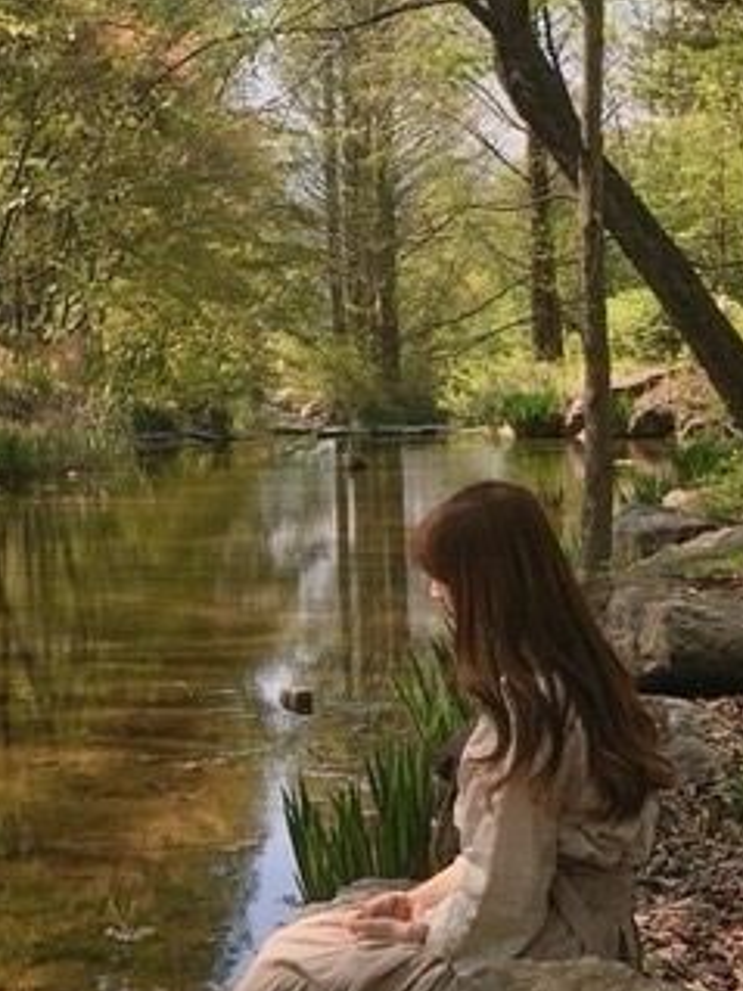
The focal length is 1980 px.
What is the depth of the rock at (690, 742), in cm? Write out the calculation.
Endpoints: (670, 697), (700, 787)
Physical size ≈ 30.4 cm
Apparent size = √((700 - 670)² + (787 - 697)²) = 95 px
Distance = focal length · physical size / apparent size = 1980 · 30.4 / 95 = 633.6 cm
